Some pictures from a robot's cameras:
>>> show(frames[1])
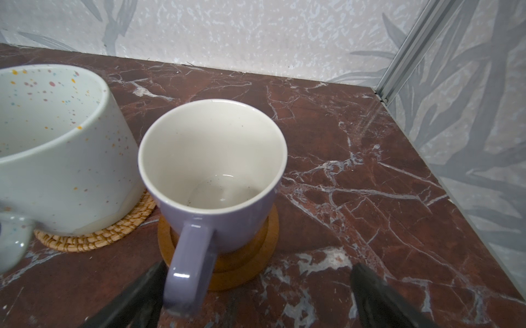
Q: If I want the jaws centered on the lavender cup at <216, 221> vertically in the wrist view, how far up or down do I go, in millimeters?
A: up 22
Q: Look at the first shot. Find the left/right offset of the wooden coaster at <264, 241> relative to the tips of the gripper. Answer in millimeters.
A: right 10
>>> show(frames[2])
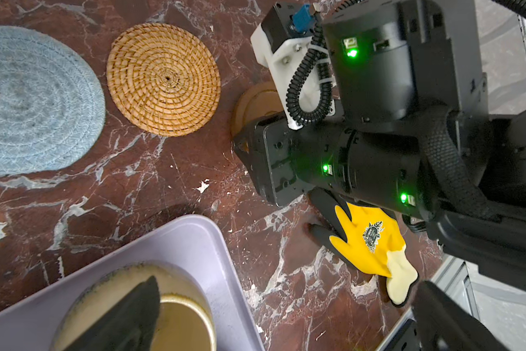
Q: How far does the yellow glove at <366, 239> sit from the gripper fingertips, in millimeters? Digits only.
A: 329
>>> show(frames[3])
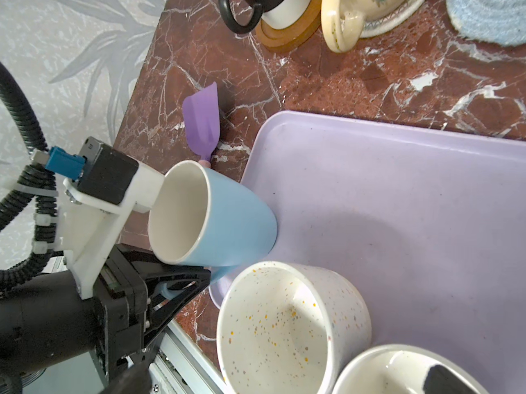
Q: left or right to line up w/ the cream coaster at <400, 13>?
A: right
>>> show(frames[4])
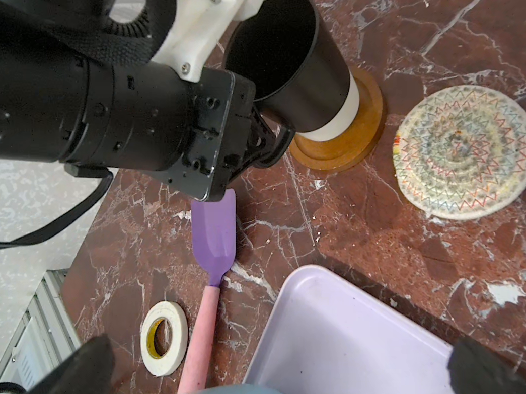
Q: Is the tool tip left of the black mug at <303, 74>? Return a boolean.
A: true
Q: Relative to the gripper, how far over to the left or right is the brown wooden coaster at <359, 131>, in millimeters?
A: right 84
